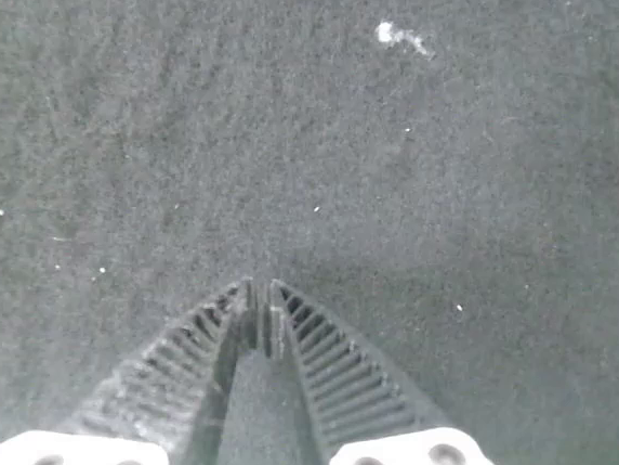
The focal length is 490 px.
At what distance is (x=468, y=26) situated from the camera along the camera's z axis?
14.2 centimetres

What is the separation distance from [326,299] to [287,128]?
0.048 m

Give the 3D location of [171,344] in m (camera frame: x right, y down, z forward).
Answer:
(-0.029, 0.023, 0.103)

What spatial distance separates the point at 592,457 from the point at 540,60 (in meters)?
0.110

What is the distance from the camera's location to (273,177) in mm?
135

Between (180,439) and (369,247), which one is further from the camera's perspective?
(369,247)

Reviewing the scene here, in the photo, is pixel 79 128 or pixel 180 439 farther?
pixel 79 128

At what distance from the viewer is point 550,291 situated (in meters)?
0.136

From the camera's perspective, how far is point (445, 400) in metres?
0.134

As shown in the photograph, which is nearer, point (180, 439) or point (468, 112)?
point (180, 439)

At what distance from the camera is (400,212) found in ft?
0.444

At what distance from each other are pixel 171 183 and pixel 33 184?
0.038m

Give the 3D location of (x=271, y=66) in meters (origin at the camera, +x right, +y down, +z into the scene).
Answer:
(-0.011, -0.046, 0.135)

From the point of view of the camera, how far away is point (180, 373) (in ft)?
0.316

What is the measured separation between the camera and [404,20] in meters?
0.137

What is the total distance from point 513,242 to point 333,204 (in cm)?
5.0

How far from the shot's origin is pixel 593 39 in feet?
0.467

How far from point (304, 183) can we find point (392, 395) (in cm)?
6.3

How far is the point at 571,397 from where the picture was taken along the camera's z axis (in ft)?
0.442

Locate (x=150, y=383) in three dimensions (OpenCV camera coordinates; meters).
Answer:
(-0.030, 0.029, 0.094)

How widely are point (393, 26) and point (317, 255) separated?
2.61 inches
